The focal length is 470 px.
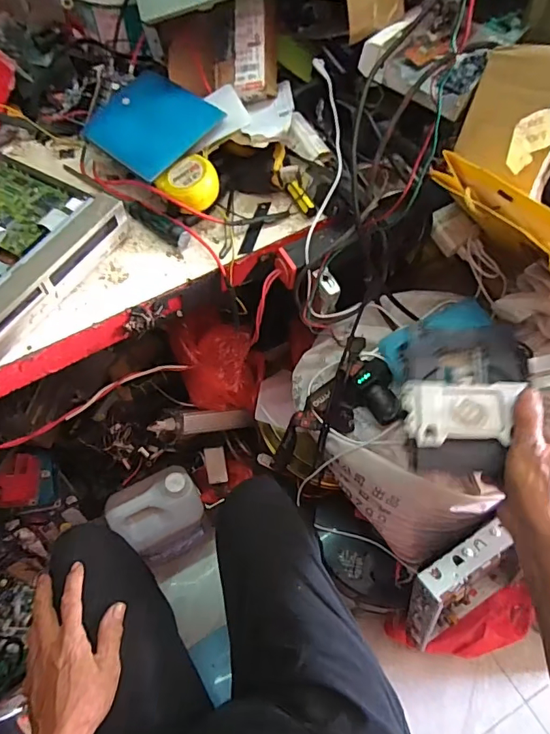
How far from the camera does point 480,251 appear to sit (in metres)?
0.692

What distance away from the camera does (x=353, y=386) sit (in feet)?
2.125

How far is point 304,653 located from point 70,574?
0.284m

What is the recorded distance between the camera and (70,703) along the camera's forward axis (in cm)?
41.7

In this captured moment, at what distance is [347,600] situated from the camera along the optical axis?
0.810 meters

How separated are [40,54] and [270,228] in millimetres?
437

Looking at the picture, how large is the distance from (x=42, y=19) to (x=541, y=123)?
0.708 metres

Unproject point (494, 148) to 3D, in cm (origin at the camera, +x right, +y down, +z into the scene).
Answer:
(24.8, -24.4, 57.9)

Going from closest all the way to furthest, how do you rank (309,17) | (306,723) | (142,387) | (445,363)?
(306,723), (445,363), (309,17), (142,387)

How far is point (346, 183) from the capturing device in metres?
0.620

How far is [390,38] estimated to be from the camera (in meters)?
0.602

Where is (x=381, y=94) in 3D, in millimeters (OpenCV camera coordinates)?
(129, -328, 624)

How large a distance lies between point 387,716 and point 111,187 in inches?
28.74

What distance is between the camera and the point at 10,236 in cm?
57.0

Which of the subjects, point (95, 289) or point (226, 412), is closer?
point (95, 289)

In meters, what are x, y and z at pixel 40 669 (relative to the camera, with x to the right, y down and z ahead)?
(-0.247, 0.319, 0.446)

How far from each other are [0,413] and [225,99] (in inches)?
23.74

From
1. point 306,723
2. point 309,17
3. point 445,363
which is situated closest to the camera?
point 306,723

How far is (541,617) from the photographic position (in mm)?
425

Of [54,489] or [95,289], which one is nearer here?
[95,289]

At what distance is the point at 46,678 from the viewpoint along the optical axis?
43.6 centimetres

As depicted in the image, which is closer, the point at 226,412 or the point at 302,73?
the point at 302,73

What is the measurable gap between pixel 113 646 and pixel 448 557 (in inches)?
17.11
